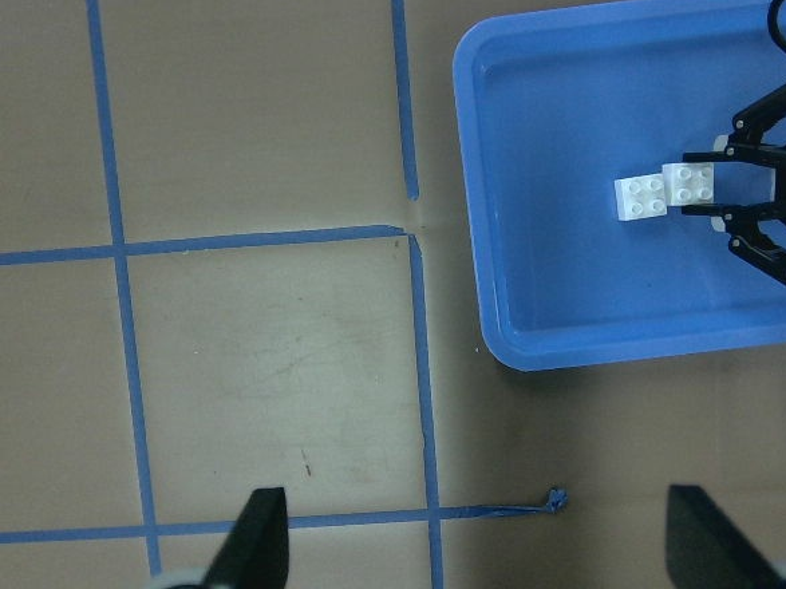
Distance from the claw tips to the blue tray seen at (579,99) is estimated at 39.3 cm.
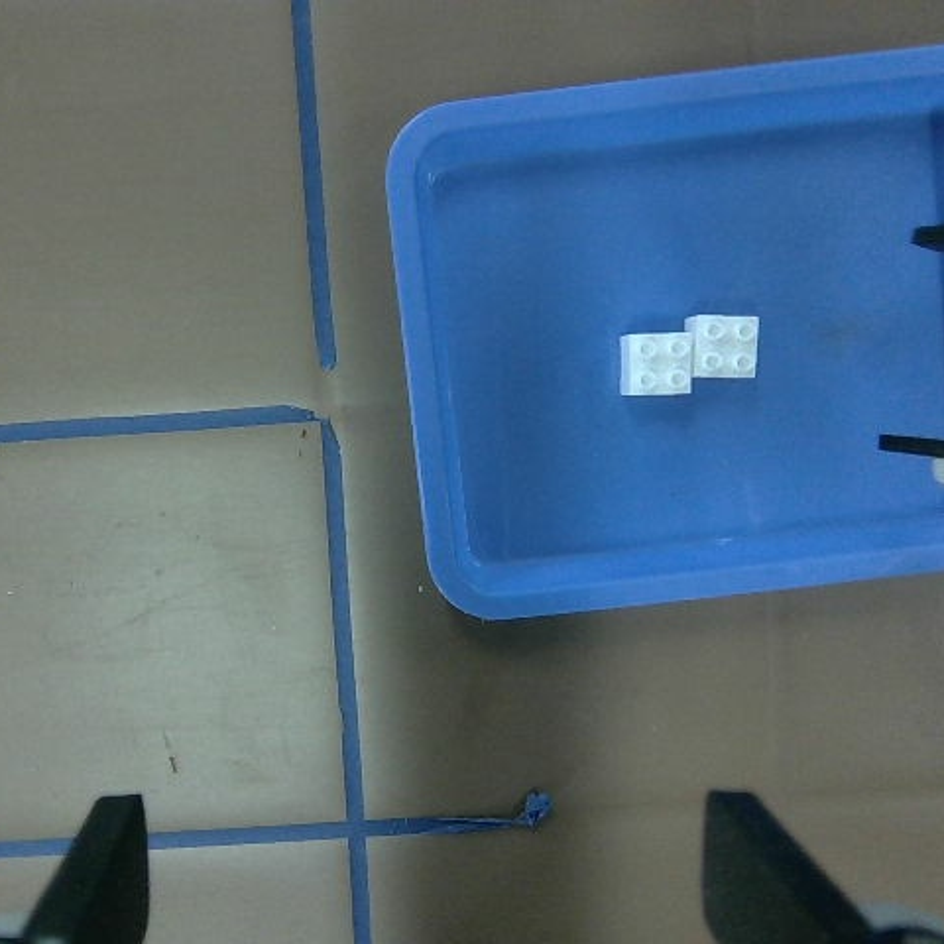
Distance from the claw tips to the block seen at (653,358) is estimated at 36.6 cm.
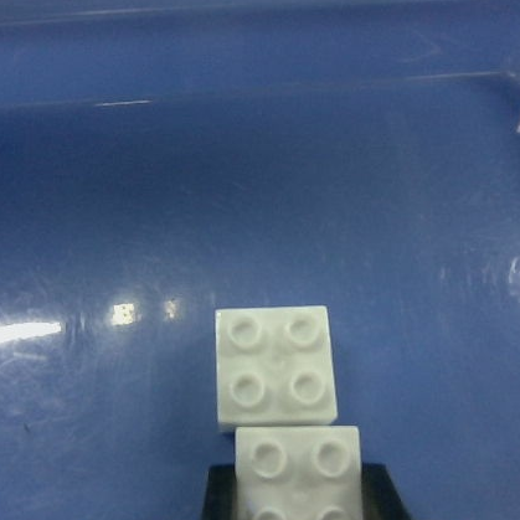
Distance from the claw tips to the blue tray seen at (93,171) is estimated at 12.6 cm.
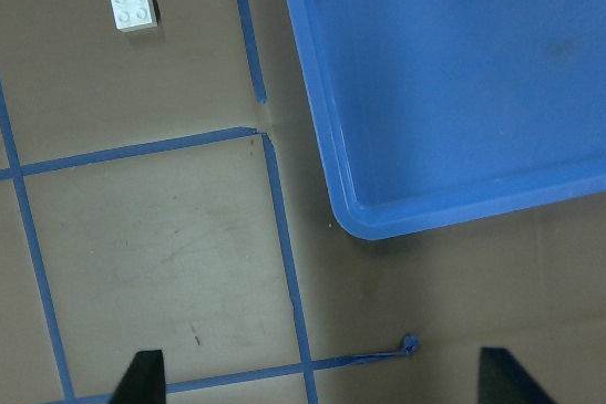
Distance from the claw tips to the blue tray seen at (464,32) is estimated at 38.6 cm.
